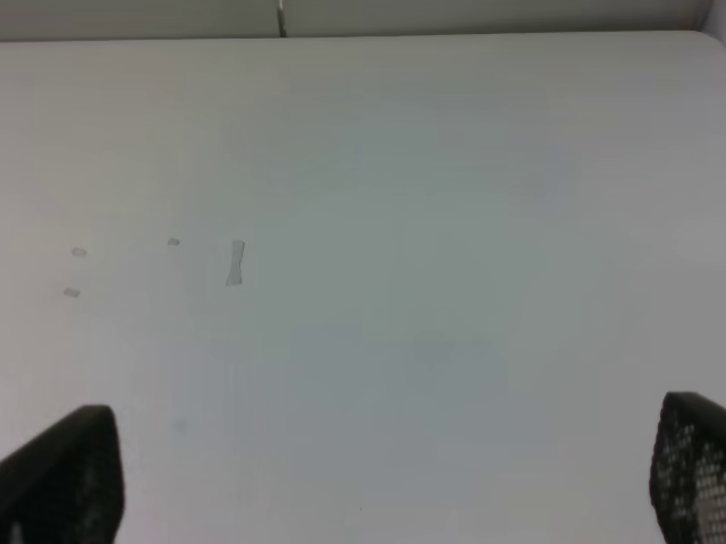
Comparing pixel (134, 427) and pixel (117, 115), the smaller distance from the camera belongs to pixel (134, 427).
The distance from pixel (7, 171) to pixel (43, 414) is 24.6 cm.
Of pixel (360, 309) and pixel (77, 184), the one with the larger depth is pixel (77, 184).
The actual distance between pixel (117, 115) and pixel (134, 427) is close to 32.6 cm.
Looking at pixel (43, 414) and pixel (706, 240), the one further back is pixel (706, 240).
